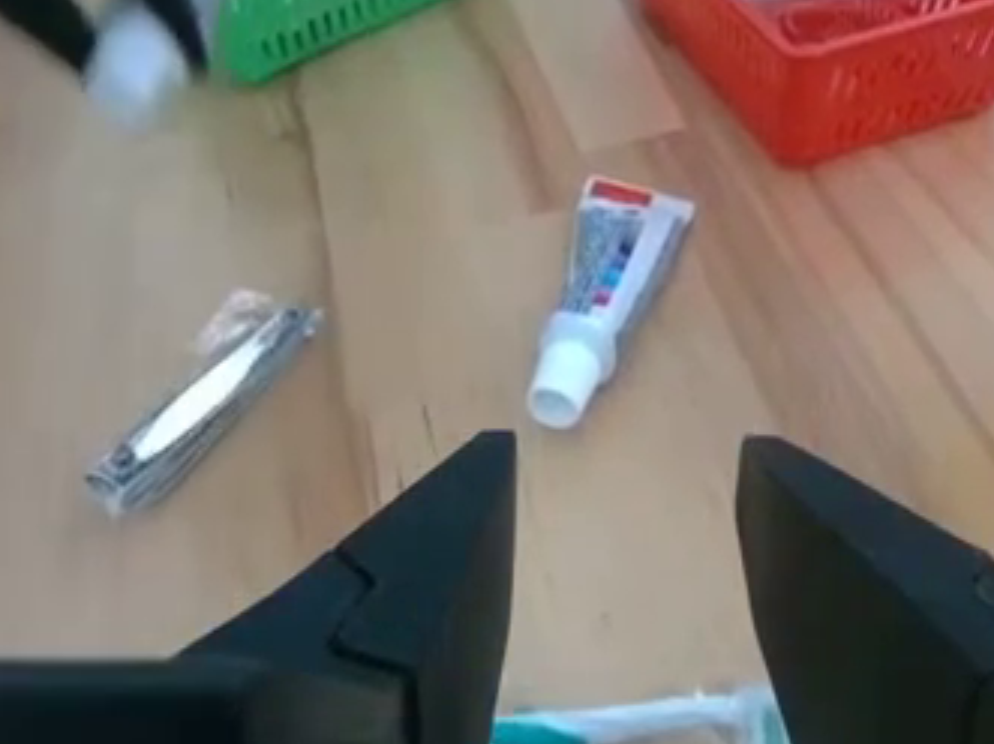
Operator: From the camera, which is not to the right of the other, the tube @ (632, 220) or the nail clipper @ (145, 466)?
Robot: The nail clipper
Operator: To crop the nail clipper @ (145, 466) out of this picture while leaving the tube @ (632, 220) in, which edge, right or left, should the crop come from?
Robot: Left
